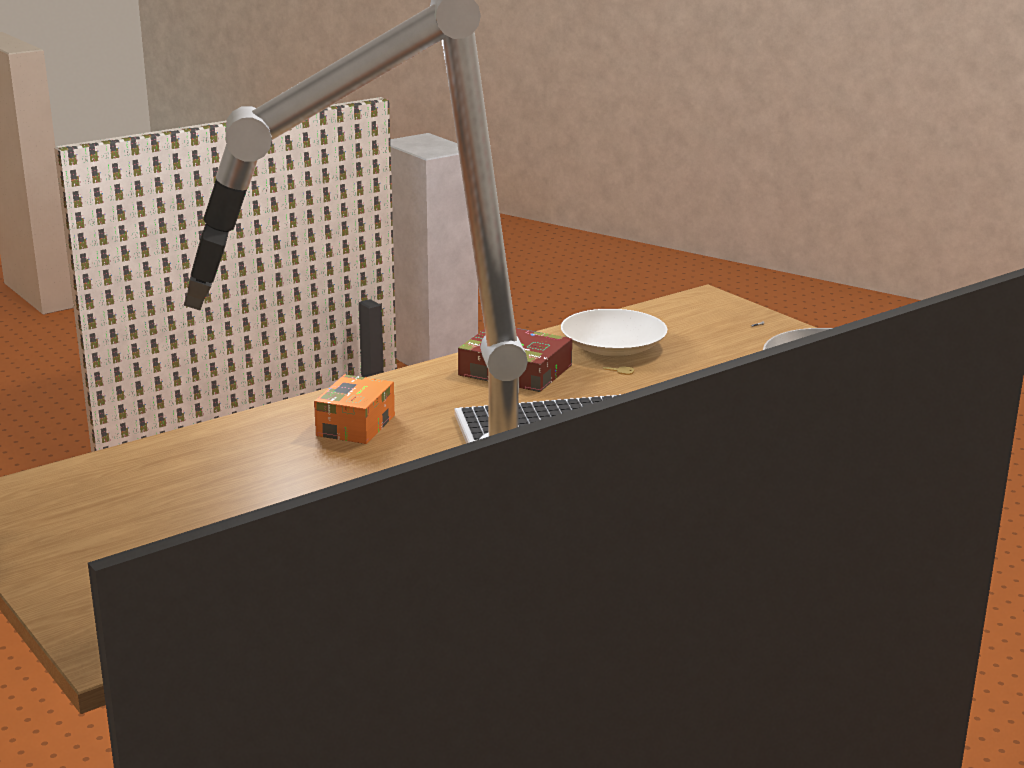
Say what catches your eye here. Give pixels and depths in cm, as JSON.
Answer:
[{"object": "box", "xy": [354, 409], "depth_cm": 220.7}]

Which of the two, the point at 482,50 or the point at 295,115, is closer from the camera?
the point at 295,115

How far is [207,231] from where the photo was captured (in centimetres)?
191.4

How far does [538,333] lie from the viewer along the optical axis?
2.505 metres

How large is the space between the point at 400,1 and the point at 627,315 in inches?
159.45

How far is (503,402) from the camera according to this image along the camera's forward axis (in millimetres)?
2112

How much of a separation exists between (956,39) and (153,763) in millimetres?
4286

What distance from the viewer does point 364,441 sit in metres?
2.223

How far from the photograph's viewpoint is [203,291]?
1.927 metres

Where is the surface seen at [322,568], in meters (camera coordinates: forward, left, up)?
(1.612, 0.208, -0.202)

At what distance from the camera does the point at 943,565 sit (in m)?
2.393

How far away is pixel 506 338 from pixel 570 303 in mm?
3337

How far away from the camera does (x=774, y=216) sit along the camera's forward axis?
5.670 metres

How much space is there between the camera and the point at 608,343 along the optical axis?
259.0cm

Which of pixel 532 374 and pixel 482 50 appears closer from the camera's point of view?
pixel 532 374

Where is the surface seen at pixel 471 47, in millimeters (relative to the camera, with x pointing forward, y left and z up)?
(1904, 52, 436)

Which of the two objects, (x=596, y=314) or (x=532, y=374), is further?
(x=596, y=314)

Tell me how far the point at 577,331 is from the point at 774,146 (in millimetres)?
3192
